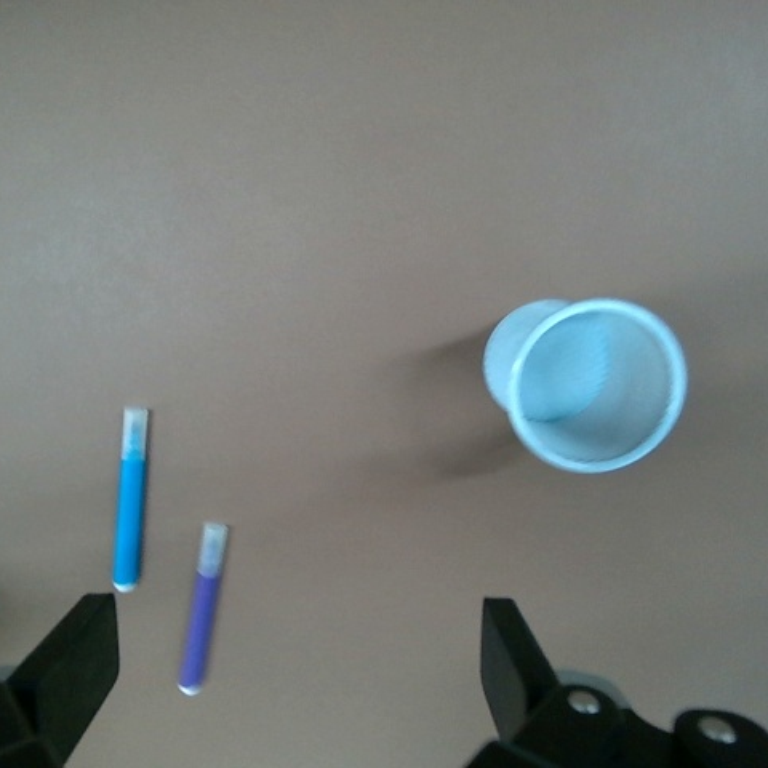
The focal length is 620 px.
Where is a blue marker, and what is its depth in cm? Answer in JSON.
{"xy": [136, 416], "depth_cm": 42.4}
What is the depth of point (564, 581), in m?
0.442
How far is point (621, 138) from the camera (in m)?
0.387
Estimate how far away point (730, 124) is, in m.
0.384
